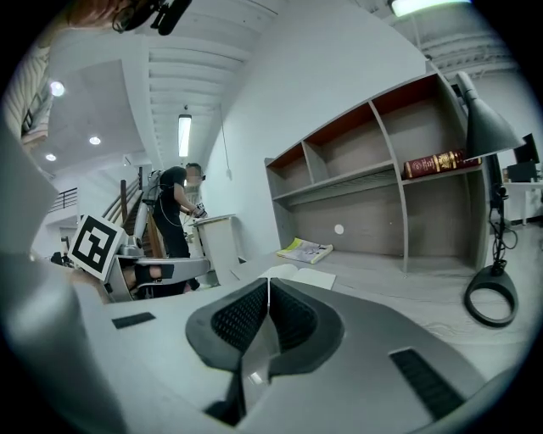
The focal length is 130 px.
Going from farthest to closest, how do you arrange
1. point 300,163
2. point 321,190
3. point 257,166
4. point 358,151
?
point 257,166, point 300,163, point 321,190, point 358,151

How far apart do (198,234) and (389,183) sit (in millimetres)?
2234

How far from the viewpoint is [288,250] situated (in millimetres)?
753

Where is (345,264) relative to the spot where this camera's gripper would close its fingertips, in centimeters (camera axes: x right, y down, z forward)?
(31.2, 15.3, 35.4)

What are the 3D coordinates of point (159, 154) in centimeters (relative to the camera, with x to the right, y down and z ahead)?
(-313.4, -166.8, 276.8)

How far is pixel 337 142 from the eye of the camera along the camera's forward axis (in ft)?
1.721

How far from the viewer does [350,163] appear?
497 mm

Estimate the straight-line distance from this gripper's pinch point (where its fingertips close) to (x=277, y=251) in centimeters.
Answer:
73.1

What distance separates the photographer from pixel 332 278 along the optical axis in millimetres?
387

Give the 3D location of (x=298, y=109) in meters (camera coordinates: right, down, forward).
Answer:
(0.179, -0.679, 0.694)

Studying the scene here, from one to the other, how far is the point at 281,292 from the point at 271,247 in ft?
3.922

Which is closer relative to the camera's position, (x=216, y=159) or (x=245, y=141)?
(x=245, y=141)

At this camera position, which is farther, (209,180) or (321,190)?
(209,180)

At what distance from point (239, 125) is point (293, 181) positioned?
117.8 cm

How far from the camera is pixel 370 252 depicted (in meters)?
0.479

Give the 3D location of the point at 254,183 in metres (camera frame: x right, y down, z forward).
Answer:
(-0.176, -0.318, 1.326)

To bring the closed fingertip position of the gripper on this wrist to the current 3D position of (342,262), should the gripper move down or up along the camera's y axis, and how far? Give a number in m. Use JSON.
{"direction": "down", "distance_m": 0.154}

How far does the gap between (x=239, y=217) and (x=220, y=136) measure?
4.967 feet

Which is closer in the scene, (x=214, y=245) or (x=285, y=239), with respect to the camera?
(x=285, y=239)

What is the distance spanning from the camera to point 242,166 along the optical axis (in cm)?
147.8

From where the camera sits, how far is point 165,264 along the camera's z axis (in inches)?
4.95

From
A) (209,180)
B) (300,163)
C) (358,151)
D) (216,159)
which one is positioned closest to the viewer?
(358,151)

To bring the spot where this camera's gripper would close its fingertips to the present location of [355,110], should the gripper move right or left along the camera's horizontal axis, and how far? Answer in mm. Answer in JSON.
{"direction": "right", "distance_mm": 304}

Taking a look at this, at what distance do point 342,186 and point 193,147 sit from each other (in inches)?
152.96

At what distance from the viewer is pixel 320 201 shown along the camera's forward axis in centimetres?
66.9

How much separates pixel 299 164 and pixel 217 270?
137.4 centimetres

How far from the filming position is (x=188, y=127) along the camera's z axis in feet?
5.950
